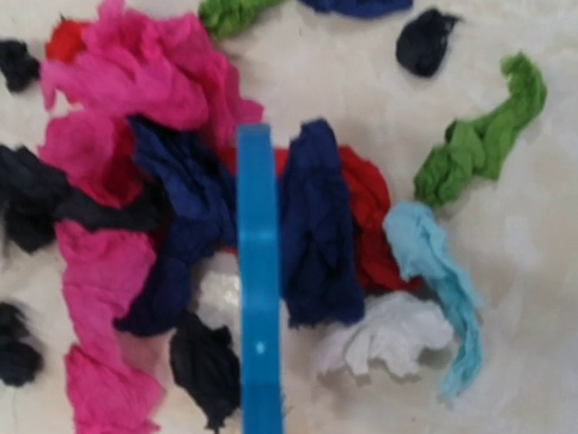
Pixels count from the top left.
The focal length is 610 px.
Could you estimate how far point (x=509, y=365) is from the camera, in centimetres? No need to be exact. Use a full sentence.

From where the picture was taken, point (x=509, y=365) is about 24cm away.

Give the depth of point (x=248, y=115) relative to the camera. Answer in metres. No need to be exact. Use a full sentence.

Point (x=248, y=115) appears at a camera distance of 0.27m.

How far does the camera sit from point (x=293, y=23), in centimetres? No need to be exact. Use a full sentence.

From the viewpoint of this photo, point (x=293, y=23) is 29cm away.

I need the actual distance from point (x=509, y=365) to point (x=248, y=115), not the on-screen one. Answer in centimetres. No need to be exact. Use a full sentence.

Point (x=509, y=365) and point (x=248, y=115) sit about 15cm from each other.

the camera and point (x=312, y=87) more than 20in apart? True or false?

False.

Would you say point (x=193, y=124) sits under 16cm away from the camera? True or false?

False.

